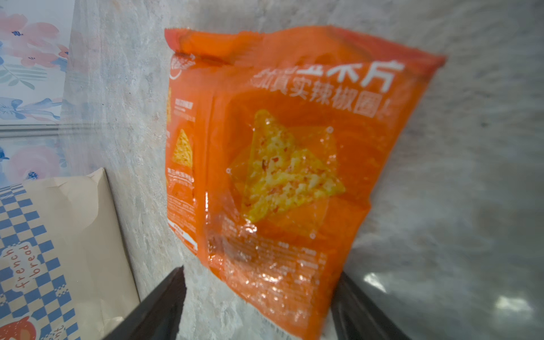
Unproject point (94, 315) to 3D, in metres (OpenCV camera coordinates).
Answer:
(-0.243, 0.204, 0.285)

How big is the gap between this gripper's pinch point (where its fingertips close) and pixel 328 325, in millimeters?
49

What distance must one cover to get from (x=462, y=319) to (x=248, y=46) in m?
0.128

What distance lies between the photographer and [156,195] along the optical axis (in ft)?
0.719

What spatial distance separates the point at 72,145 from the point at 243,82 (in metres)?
0.662

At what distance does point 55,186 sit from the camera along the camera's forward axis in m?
0.296

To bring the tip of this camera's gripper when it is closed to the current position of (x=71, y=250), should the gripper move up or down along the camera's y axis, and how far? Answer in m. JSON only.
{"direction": "down", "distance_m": 0.054}

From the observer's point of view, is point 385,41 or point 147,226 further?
point 147,226

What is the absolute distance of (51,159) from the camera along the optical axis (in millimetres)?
680

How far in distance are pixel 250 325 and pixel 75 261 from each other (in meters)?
0.279

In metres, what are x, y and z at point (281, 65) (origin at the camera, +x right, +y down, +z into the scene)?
(0.010, -0.039, 0.076)

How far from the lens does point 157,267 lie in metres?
0.258

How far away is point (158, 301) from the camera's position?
2.70 inches

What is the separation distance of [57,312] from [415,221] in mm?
395

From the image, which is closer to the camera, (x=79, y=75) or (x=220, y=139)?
(x=220, y=139)

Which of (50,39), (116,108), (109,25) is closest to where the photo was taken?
(109,25)

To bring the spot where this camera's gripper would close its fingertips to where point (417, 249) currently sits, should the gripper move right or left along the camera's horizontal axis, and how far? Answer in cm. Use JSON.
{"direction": "right", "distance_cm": 6.1}

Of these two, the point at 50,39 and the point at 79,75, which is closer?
the point at 79,75

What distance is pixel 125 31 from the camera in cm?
19.6

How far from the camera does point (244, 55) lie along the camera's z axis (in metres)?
0.087

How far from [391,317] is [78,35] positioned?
47.9 cm

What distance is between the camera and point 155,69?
170 millimetres

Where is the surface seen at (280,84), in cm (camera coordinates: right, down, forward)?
(0.8, -3.0, 7.1)

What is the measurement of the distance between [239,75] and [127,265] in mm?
389

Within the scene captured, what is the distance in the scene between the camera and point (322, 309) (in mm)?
84

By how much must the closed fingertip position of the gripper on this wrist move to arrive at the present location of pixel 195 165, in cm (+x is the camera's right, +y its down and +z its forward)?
(-3.1, -5.3, 0.4)

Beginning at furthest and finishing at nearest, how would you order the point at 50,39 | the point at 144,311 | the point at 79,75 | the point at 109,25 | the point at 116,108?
the point at 50,39 → the point at 79,75 → the point at 116,108 → the point at 109,25 → the point at 144,311
